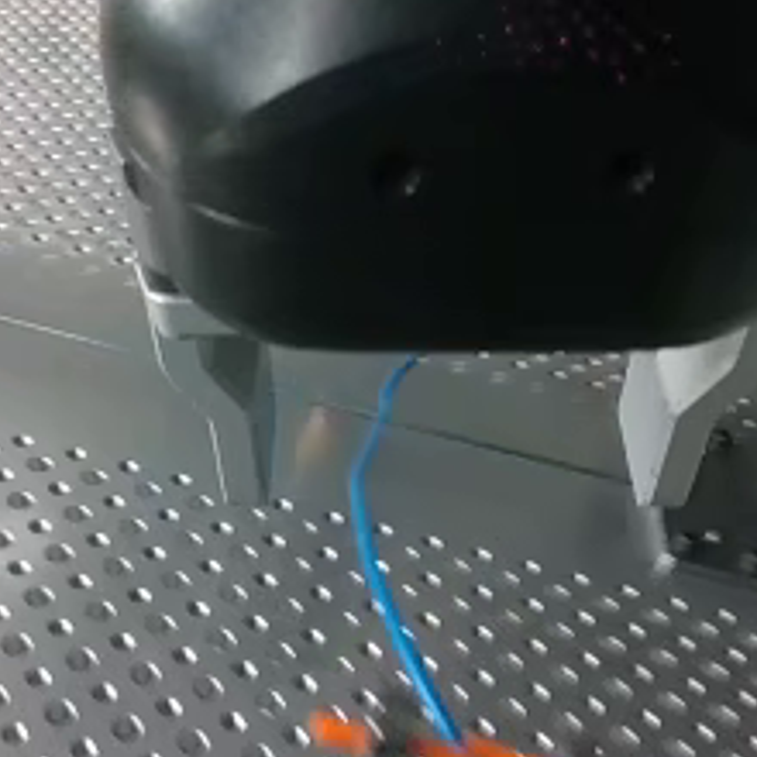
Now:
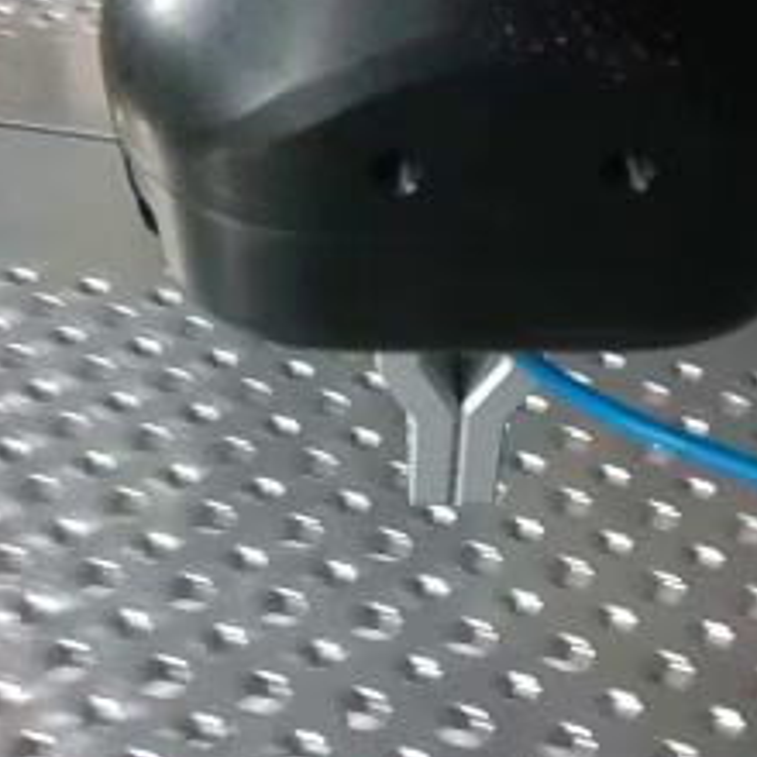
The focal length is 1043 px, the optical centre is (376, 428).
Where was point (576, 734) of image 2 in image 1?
out of view
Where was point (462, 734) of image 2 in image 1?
out of view
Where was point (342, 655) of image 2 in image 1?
out of view
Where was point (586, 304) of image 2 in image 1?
on the gripper
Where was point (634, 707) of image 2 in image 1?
out of view
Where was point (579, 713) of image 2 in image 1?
out of view
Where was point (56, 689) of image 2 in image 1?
out of view
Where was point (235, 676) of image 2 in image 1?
out of view
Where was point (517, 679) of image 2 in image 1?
out of view
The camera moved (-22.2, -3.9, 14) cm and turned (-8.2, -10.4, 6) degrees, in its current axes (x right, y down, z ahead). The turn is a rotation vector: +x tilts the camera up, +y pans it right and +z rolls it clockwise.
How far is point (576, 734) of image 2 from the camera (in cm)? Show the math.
Match in image 1: out of view, so can't triangulate
Depth ≈ 20.4 cm
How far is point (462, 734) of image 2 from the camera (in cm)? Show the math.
Match in image 1: out of view, so can't triangulate
Depth ≈ 20.3 cm
